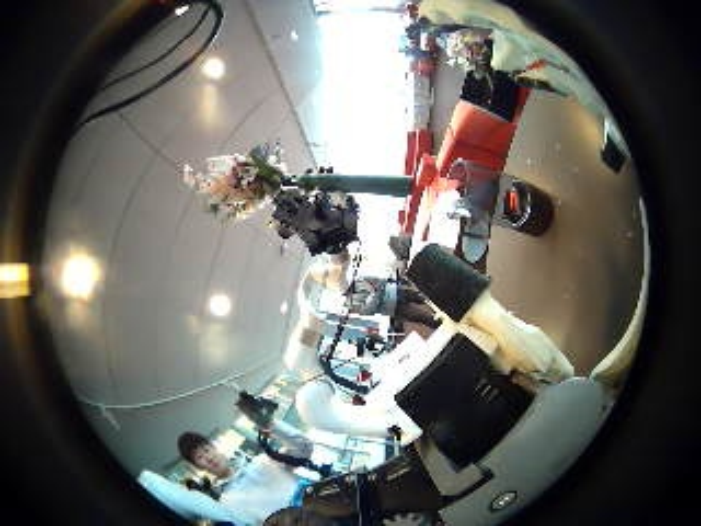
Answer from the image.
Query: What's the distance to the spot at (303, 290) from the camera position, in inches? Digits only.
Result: 20.9
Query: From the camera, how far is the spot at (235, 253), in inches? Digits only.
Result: 84.8
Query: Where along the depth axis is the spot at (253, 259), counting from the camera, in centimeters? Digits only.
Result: 254.8
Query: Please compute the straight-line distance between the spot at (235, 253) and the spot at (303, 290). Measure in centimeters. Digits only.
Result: 220.0
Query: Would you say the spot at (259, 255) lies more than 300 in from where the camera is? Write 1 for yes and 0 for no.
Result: 0
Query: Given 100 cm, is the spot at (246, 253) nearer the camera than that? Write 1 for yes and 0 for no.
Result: 0
